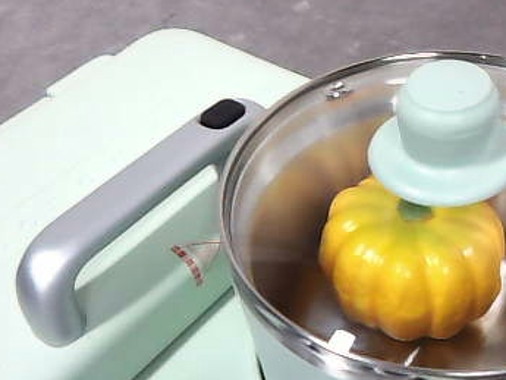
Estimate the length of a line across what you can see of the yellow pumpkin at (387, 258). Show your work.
Real size ~ 7.8 cm
Opposite edges: (321, 243), (499, 284)
Size in pixels = sqrt((499 - 321)**2 + (284 - 243)**2) = 183 px
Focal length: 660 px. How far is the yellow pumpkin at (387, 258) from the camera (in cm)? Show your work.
Depth = focal length * real size / size in pixels = 660 * 7.8 / 183 = 28.1 cm
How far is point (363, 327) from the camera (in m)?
0.298
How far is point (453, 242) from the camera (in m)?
0.270
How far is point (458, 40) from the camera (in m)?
0.549
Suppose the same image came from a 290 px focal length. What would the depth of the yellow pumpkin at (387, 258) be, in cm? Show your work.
Depth = focal length * real size / size in pixels = 290 * 7.8 / 183 = 12.4 cm
